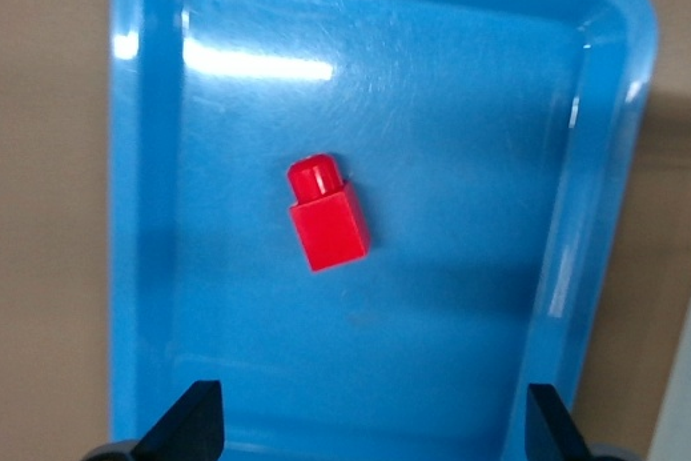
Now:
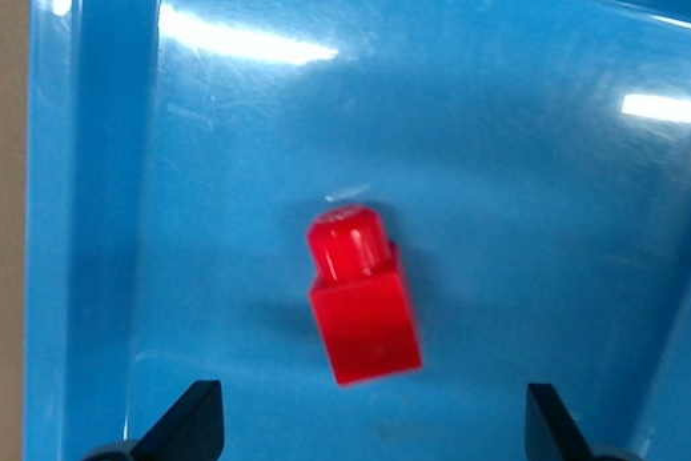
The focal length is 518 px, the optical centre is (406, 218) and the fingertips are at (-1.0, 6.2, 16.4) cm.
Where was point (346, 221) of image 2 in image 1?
[310, 161]
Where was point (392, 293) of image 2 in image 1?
[341, 205]
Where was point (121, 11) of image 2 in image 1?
[162, 40]
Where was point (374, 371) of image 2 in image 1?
[335, 260]
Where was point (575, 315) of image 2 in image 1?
[477, 222]
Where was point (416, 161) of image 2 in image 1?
[358, 124]
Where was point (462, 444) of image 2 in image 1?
[408, 326]
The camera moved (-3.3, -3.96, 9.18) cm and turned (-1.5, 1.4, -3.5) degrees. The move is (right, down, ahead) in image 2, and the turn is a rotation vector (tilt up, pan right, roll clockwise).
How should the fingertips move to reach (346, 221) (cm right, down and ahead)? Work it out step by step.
Match in image 1: (310, 161)
Lens distortion: small
Corrected for the turn = (310, 161) rotated by (1.5, -1.4, 3.5) degrees = (301, 141)
Parallax in y = 141 − 221 = -80 px
Pixels from centre = 141 − 218 = -77 px
Depth = (focal length × move down − pixels from centre × move ahead) / parallax = (518 × (-3.96) − (-77) × 9.18) / (-80) = (-2051.28 − (-706.86)) / (-80) = -1344.42 / (-80) = 16.8 cm
Right of the camera = (x − centre x) × depth / focal length = (346 − 406) × 16.8 / 518 = -1.9 cm
Down from the camera = (y − centre y) × depth / focal length = (221 − 218) × 16.8 / 518 = 0.1 cm
Offset = (right, down, depth) − fingertips = (-1.9, 0.1, 16.8) − (-1.0, 6.2, 16.4) = (-0.9, -6.1, 0.4) cm
Between the fingers? no
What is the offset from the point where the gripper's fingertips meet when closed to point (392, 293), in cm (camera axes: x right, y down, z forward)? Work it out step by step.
Match in image 1: (341, 205)
Lens distortion: small
Corrected for the turn = (341, 205) rotated by (1.5, -1.4, 3.5) degrees = (329, 187)
Parallax in y = 187 − 293 = -106 px
Pixels from centre = 187 − 218 = -31 px
Depth = (focal length × move down − pixels from centre × move ahead) / parallax = (518 × (-3.96) − (-31) × 9.18) / (-106) = (-2051.28 − (-284.58)) / (-106) = -1766.7 / (-106) = 16.7 cm
Right of the camera = (x − centre x) × depth / focal length = (392 − 406) × 16.7 / 518 = -0.5 cm
Down from the camera = (y − centre y) × depth / focal length = (293 − 218) × 16.7 / 518 = 2.4 cm
Offset = (right, down, depth) − fingertips = (-0.5, 2.4, 16.7) − (-1.0, 6.2, 16.4) = (0.5, -3.8, 0.3) cm
Between the fingers? no
